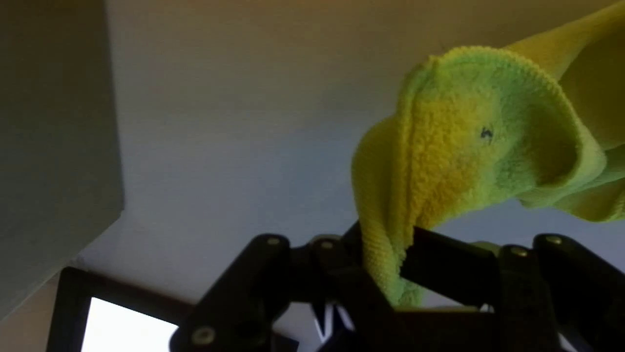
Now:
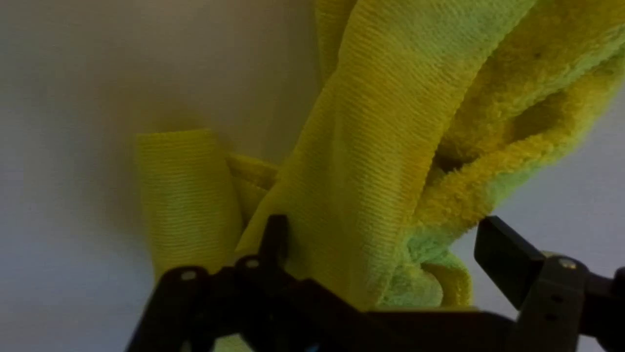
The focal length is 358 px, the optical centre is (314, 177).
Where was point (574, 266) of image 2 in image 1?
on the gripper
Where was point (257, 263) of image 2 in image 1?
on the gripper
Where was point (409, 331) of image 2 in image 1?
on the gripper
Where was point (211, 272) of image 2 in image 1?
on the gripper
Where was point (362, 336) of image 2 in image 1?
on the gripper
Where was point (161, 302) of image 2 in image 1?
on the gripper
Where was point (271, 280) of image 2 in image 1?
on the gripper
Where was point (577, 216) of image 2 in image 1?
out of view
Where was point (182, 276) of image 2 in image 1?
on the gripper
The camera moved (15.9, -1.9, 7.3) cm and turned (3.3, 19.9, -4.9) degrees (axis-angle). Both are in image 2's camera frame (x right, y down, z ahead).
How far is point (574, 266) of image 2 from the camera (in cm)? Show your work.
Same point in image 1: it moves with the camera, so can't triangulate
Estimated depth ≈ 11.4 cm
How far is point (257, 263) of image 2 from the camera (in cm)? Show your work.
Same point in image 1: it moves with the camera, so can't triangulate
Estimated depth ≈ 11.5 cm
